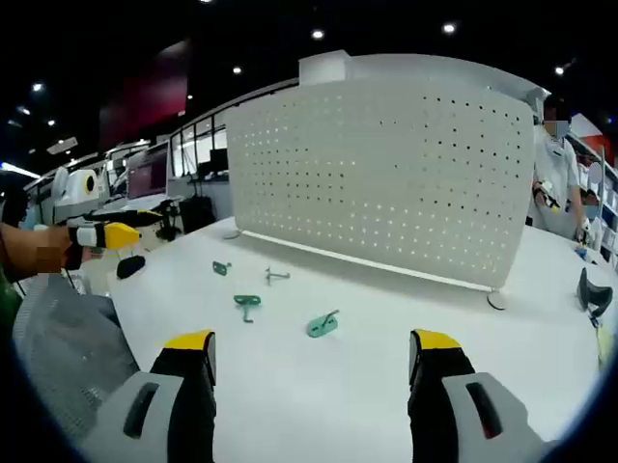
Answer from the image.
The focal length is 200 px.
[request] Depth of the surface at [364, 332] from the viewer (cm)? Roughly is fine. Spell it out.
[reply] Twenty-five centimetres
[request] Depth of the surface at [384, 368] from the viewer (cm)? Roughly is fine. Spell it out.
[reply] Nineteen centimetres
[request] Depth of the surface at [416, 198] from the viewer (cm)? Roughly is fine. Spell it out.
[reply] Thirty-two centimetres
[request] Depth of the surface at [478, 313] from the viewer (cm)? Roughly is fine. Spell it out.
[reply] Twenty-four centimetres
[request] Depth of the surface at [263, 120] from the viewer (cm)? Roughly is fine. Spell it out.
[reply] Forty-one centimetres
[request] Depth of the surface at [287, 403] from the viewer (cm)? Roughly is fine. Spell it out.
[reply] Sixteen centimetres
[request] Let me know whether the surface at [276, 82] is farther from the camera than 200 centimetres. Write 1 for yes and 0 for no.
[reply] 1
